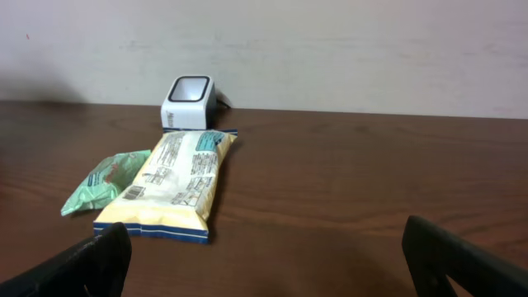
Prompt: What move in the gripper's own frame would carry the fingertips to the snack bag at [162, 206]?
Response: 111 mm to the left; 112 mm down; 169 mm forward

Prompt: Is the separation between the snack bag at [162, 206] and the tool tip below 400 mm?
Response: Yes

